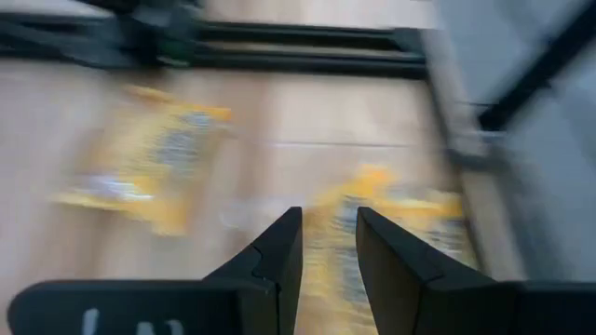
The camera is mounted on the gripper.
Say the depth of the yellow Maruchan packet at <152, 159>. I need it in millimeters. Around 296 mm.
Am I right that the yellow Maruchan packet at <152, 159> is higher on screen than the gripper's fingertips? Yes.
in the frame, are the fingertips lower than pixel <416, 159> Yes.
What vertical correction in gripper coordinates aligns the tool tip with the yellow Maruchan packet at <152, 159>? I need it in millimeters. Down: 39 mm.
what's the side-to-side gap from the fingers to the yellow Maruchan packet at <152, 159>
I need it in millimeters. Left: 162 mm.
